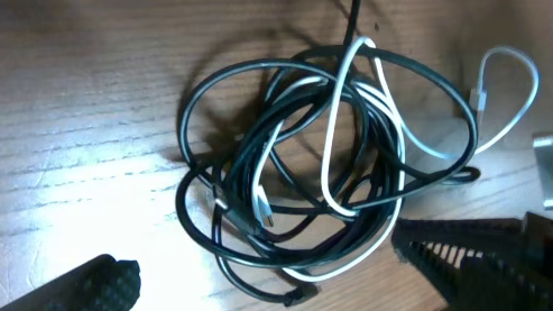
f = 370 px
range to the spot at pixel [477, 164]: 12.1 inches
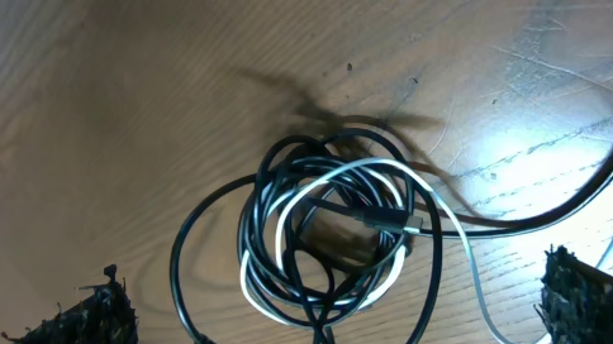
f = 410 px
range to the spot at pixel [386, 154]: 9.4 inches
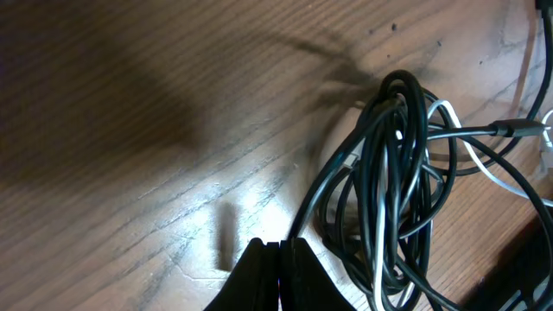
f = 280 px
range to the spot at pixel [167, 170]: 5.6 inches
